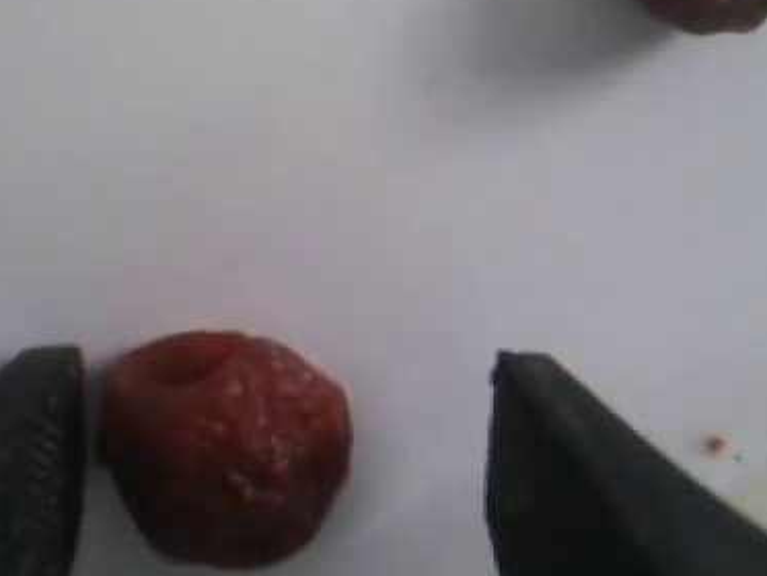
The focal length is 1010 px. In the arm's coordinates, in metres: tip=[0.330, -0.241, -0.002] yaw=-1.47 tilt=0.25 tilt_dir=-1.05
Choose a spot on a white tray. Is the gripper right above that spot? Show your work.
White tray: pixel (89, 25)
Going straight down, the gripper lands at: (298, 422)
Offset right in the picture ~ -0.021 m
Offset up in the picture ~ 0.046 m
Picture right, in the arm's axes = (cos(yaw), sin(yaw)) = (cos(-1.47), sin(-1.47)) = (0.101, -0.995)
Picture up, in the arm's axes = (-sin(yaw), cos(yaw)) = (0.995, 0.101)
Move = offset right * picture right + offset up * picture up = -0.021 * (0.101, -0.995) + 0.046 * (0.995, 0.101) = (0.044, 0.026) m
Target = tip + move = (0.330, -0.241) + (0.044, 0.026) = (0.374, -0.215) m
Length of the move = sqrt(0.044**2 + 0.026**2) = 0.051 m
Lined up (within 0.02 m)? 0.051 >= 0.02, so no
